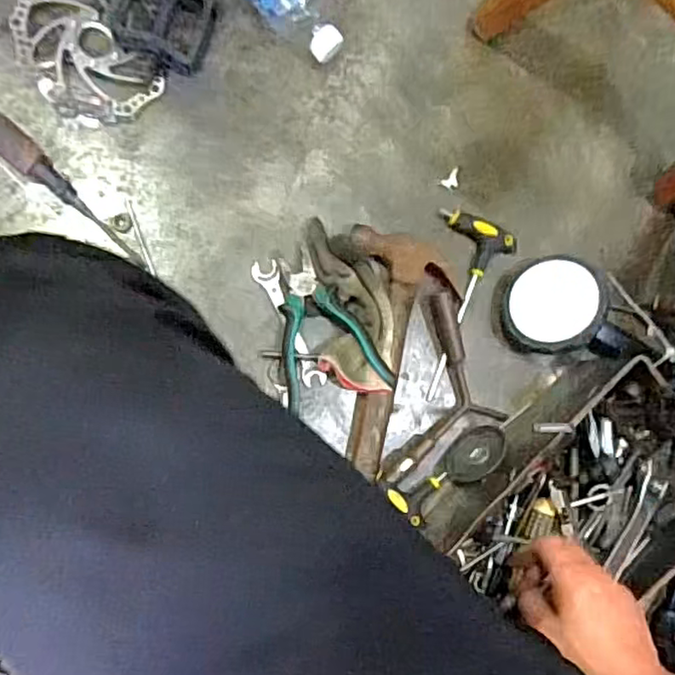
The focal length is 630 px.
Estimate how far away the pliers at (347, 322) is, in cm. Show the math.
Edge pixels: (300, 269), (300, 415)
Physical size across the line of sight ~ 16.0 cm
Size in pixels = 415 - 269 = 146 px
Distance = focal length * physical size / size in pixels = 630 * 16.0 / 146 = 69.0 cm
